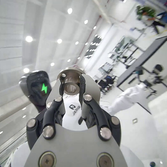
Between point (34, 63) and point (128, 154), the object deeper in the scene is point (34, 63).
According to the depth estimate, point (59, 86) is 0.11 metres from the camera.
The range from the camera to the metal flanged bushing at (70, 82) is 0.12 metres.
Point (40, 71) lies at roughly 0.44 metres from the camera.
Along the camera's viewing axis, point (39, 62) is 4.03 metres out.
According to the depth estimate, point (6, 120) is 3.67 metres from the camera.
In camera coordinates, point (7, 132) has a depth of 4.07 metres.
